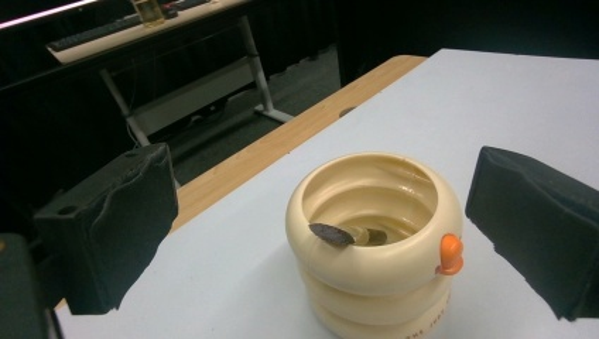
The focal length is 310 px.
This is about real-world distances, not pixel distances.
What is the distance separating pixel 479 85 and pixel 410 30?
29.63 inches

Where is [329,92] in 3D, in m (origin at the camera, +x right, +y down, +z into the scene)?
(0.201, -0.513, 2.035)

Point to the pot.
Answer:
(375, 239)

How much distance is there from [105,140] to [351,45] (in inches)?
48.35

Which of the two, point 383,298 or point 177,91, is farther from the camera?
point 177,91

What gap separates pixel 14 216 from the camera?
1.058 meters

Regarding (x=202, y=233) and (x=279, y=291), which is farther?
(x=202, y=233)

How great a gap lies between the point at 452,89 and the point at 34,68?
1.430 meters

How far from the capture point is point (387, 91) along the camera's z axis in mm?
499

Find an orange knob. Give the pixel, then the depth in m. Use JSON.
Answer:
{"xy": [451, 253], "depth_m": 0.149}

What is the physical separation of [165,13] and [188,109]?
0.567 m

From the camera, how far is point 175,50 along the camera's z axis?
1522 millimetres

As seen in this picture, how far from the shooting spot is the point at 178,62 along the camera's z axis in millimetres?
1567

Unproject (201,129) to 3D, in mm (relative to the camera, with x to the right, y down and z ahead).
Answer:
(-643, -266, 2008)

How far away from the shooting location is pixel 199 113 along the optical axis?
208.0 centimetres

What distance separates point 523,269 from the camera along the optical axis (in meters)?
0.072

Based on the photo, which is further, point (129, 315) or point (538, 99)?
point (538, 99)

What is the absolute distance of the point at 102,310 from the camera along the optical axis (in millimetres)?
64

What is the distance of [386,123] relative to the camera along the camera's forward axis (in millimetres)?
425
